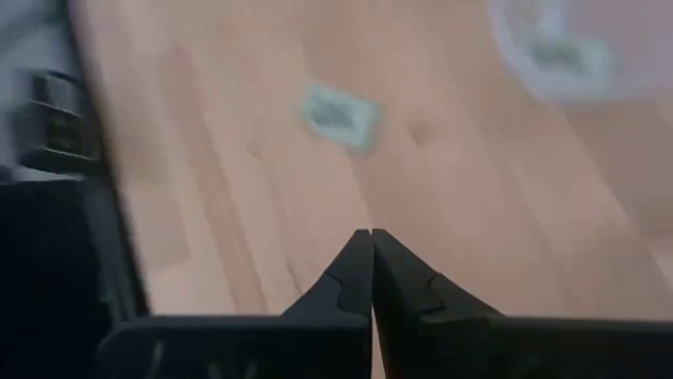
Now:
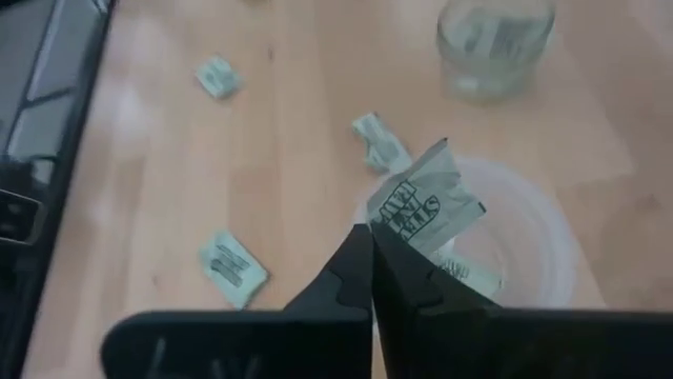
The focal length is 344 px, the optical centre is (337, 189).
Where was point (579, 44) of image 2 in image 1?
out of view
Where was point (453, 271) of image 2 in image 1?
[573, 54]
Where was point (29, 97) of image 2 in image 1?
out of view
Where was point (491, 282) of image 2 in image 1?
[609, 56]
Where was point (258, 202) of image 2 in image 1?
[345, 55]
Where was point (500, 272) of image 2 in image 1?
[613, 46]
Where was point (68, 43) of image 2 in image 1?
out of view
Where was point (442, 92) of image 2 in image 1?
out of view
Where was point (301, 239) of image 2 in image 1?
[406, 75]
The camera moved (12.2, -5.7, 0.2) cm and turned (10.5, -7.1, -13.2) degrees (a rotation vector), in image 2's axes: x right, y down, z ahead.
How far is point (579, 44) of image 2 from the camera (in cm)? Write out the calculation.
In image 1: out of view, so can't triangulate
Estimated depth ~ 25.2 cm
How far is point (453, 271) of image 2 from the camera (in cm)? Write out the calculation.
In image 1: (573, 54)
Lens distortion: small
Without the rotation = (573, 54) rotated by (-10.5, 7.1, 13.2) degrees = (650, 177)
Disparity in x = 650 - 453 = 197 px
Pixels from centre = 650 - 337 = 313 px
Depth = (focal length * move right - pixels from centre * move ahead) / disparity = (344 * 12.2 - 313 * 0.2) / 197 = (4196.8 - 62.6) / 197 = 4134.2 / 197 = 21.0 cm
